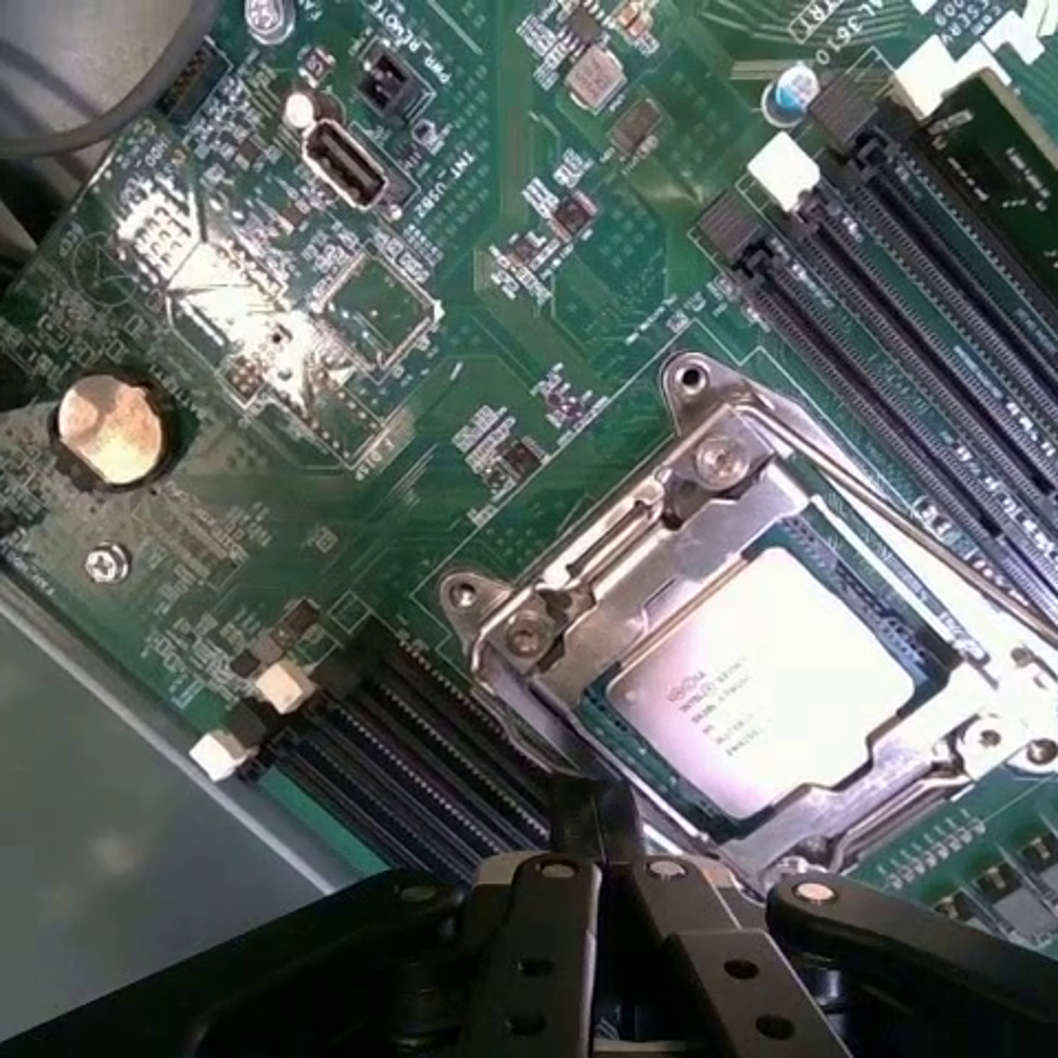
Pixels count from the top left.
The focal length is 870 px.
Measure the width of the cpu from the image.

4.3 cm.

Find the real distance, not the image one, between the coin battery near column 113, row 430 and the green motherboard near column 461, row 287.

6.8 cm.

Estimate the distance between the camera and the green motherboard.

14.6 cm.

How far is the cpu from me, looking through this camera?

15.3 cm.

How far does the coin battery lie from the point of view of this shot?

15.5 cm.

